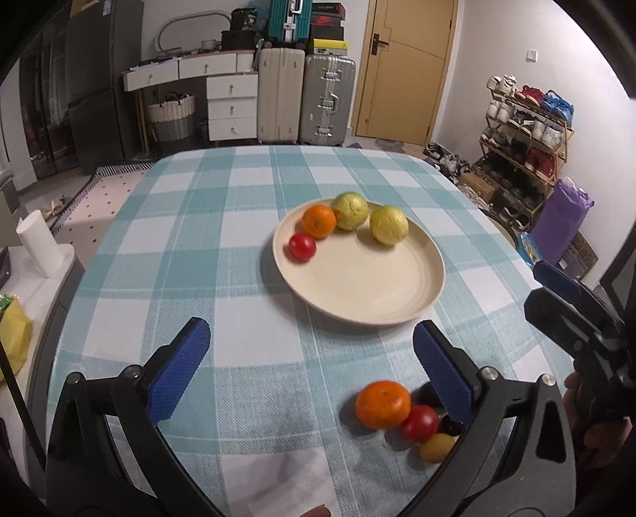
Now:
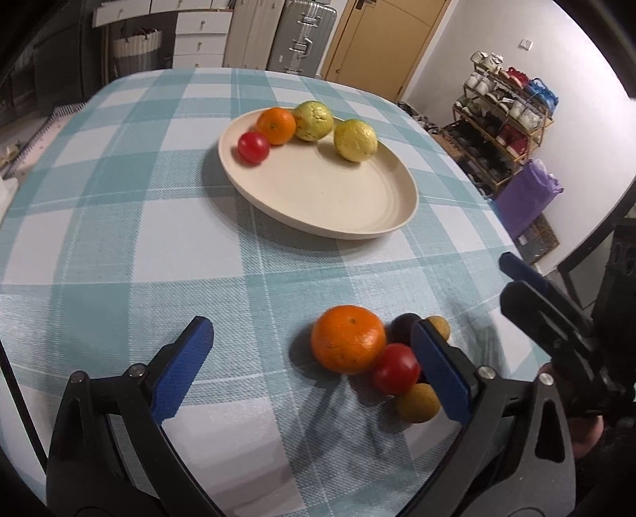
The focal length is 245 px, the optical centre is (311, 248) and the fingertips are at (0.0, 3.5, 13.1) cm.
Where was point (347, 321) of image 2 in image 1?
[381, 393]
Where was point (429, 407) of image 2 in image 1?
[444, 449]
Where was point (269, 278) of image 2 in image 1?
[323, 360]
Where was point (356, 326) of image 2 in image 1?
[387, 397]
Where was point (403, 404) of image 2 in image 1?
[425, 449]
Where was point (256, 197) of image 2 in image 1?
[310, 300]
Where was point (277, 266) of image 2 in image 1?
[329, 351]
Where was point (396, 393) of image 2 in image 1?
[419, 441]
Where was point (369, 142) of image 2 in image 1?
[400, 227]
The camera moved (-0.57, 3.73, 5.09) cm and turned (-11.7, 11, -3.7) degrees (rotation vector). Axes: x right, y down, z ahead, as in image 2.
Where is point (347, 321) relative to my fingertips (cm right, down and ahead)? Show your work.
In image 1: (381, 393)
Lens distortion: too large to triangulate
Estimated depth ~ 13.0 cm
Right of the camera ~ 2.0 cm
Down from the camera ~ 4.0 cm
Offset = (right, down, depth) - fingertips = (2.0, 4.0, 13.0) - (0.0, 3.5, 13.1) = (2.0, 0.5, -0.1) cm
Is that point where the fingertips would close? maybe
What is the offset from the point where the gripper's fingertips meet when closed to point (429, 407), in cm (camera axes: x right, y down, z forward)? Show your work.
In image 1: (444, 449)
Lens distortion: too large to triangulate
Estimated depth ~ 11.2 cm
Right of the camera ~ 7.2 cm
Down from the camera ~ 9.6 cm
Offset = (right, down, depth) - fingertips = (7.2, 9.6, 11.2) - (0.0, 3.5, 13.1) = (7.2, 6.1, -1.9) cm
Is that point where the fingertips would close? no
